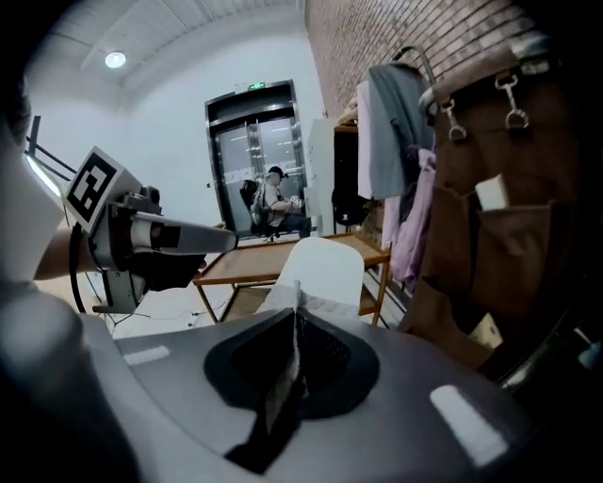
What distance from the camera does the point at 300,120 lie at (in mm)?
2288

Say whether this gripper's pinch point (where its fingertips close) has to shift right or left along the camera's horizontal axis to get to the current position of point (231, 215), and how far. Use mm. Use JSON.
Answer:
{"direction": "left", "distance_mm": 1509}

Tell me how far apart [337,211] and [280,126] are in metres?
2.456

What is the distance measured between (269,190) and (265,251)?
4.215ft

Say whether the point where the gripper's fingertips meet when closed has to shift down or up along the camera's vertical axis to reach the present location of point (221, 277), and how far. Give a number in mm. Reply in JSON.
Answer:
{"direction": "down", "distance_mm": 65}

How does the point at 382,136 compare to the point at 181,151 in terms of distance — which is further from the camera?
the point at 181,151

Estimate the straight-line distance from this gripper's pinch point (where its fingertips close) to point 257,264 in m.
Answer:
0.417

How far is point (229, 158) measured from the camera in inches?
102.79

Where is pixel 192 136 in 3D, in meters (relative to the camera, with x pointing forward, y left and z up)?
(2.152, 2.202, 2.144)

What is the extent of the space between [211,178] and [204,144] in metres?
0.736

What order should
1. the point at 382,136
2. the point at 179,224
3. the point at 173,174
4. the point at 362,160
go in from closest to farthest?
the point at 179,224 < the point at 382,136 < the point at 362,160 < the point at 173,174

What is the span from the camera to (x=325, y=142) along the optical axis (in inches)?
64.91

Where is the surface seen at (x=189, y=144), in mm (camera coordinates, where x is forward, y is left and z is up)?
(2206, 2273, 1978)

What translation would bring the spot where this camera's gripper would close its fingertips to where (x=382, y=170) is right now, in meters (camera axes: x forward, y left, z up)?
(0.287, -0.274, 0.276)

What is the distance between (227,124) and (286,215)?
8.275 feet

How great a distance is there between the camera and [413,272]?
0.405 metres

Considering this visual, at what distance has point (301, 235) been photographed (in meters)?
2.052

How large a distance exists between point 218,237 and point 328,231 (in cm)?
198.8

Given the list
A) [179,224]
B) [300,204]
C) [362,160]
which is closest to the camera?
[179,224]

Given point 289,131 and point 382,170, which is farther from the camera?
point 289,131

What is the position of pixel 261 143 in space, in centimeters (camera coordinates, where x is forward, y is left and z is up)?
(255.5, 76.8, 196.7)

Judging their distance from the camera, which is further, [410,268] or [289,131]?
[289,131]

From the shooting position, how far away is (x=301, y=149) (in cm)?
253.7

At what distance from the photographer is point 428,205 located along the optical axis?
358 millimetres

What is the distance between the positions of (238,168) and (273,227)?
1.805 m

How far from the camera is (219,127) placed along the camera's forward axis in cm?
233.3

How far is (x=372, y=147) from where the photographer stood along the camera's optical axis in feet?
1.326
